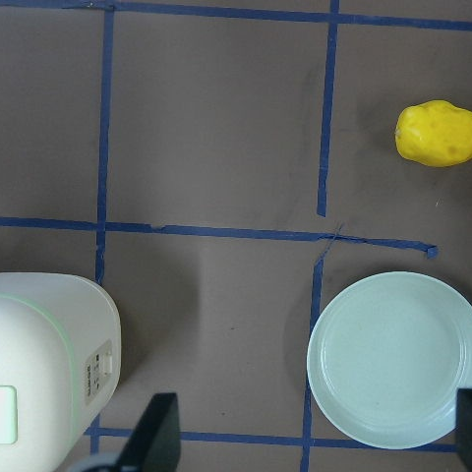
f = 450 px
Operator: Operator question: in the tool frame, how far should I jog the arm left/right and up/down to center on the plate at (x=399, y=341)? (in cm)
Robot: right: 12.2, down: 9.4
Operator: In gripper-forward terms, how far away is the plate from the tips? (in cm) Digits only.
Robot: 34.8
